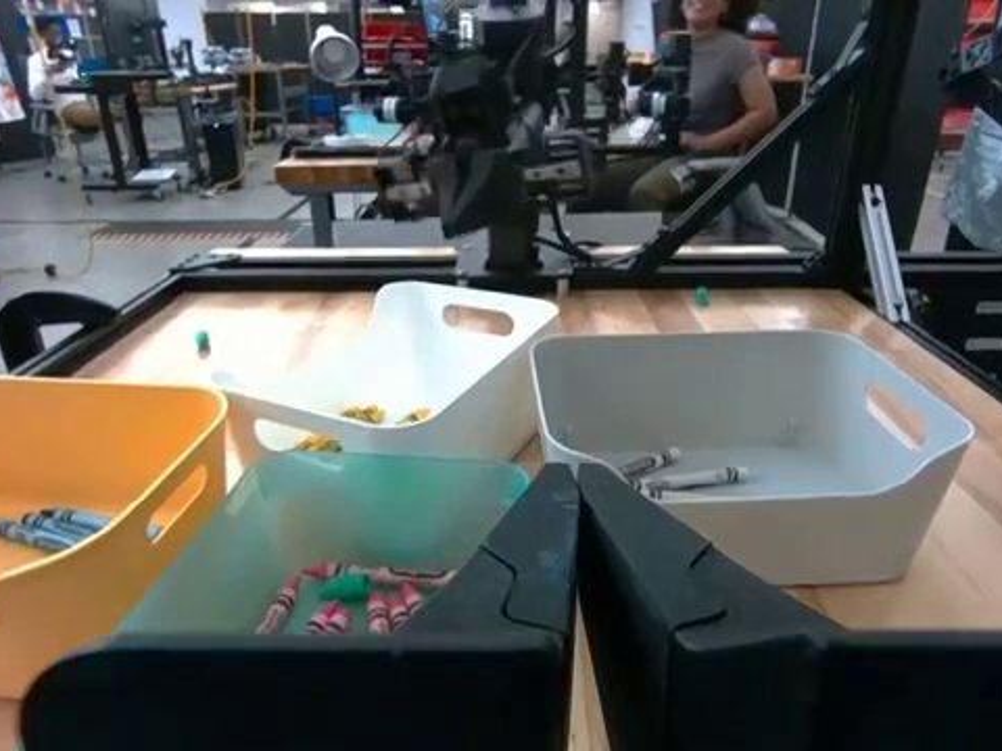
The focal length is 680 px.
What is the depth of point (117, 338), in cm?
62.0
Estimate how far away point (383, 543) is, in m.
0.34
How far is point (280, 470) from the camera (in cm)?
32.1
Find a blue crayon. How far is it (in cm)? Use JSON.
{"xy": [3, 528], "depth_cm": 35.9}
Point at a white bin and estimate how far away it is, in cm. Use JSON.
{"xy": [750, 399], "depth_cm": 42.4}
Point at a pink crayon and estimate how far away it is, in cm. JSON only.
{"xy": [276, 614], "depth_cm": 30.7}
